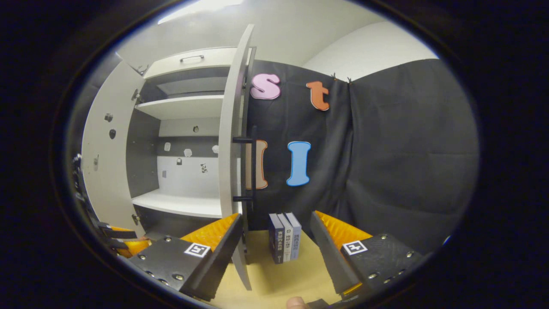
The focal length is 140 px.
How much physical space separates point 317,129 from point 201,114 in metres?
0.663

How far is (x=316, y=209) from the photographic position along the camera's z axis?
32.02 inches

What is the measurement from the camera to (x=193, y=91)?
0.582 metres

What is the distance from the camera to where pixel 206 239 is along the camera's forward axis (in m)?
0.084

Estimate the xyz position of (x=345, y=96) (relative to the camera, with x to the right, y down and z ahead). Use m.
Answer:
(0.510, -0.498, 0.799)

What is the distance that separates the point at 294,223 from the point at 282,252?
18.6cm

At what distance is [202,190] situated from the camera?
642mm

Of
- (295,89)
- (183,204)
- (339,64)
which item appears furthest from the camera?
(339,64)

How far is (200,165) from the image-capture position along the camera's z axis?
64.4 cm

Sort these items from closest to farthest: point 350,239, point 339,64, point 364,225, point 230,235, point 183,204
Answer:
point 350,239, point 230,235, point 183,204, point 364,225, point 339,64

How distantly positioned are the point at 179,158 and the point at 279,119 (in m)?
0.624

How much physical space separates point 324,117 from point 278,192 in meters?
0.607

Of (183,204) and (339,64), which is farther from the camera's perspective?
(339,64)

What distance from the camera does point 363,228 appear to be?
0.582m

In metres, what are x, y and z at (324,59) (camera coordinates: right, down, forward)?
(0.616, -1.360, 1.180)

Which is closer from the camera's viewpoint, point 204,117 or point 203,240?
point 203,240

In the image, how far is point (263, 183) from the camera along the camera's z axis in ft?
2.531

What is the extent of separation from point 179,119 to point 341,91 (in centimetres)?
108.2

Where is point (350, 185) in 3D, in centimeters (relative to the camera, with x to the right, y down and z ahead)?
(47.6, 20.2, 75.4)

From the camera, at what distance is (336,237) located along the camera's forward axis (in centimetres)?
8.7

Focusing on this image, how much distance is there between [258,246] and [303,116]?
0.898 meters

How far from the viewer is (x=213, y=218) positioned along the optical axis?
41.1 centimetres

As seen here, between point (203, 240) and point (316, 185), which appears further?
point (316, 185)
